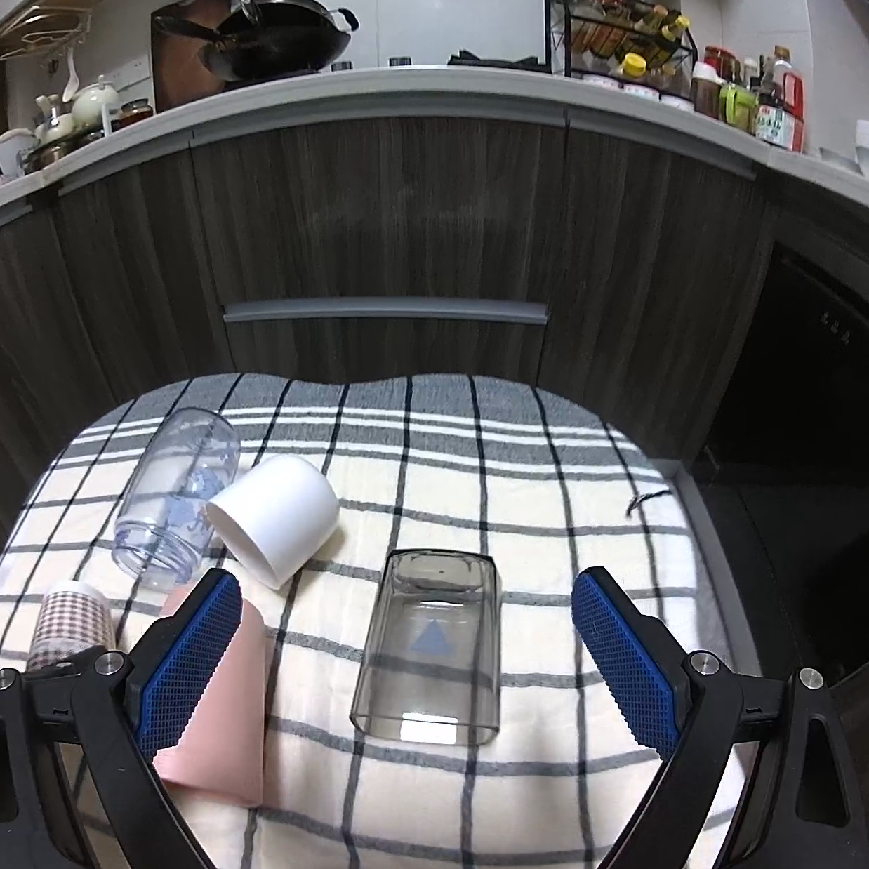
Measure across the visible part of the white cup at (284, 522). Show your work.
True span ~ 6.5 cm
Opposite edges: (239, 476), (315, 553)
Apparent span = sqrt((315 - 239)**2 + (553 - 476)**2) = 108 px
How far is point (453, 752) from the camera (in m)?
0.185
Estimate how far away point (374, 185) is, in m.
0.573
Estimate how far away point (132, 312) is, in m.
0.737
